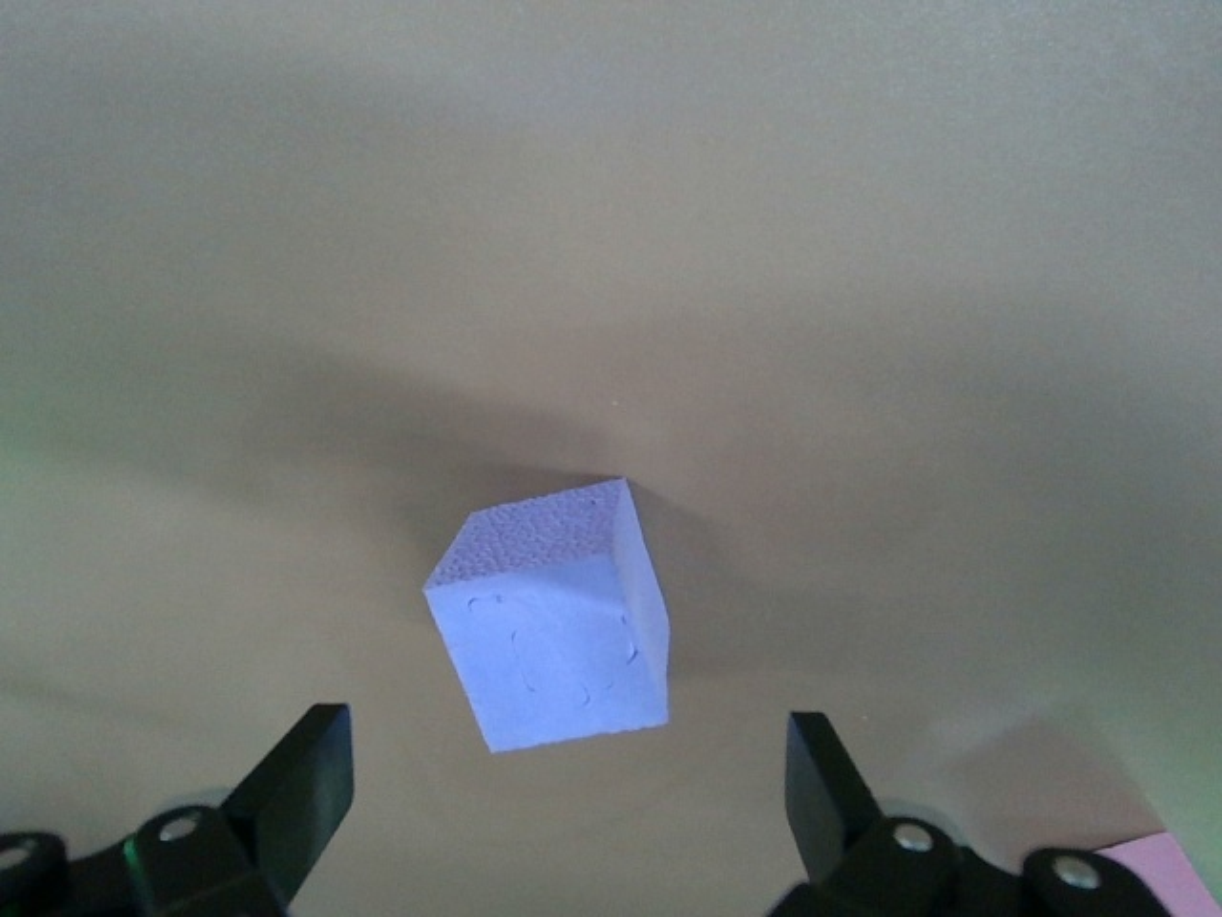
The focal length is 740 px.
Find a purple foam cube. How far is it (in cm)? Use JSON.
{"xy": [554, 618], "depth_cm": 21.7}
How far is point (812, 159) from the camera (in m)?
0.206
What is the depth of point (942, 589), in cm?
27.7
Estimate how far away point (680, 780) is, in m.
0.341
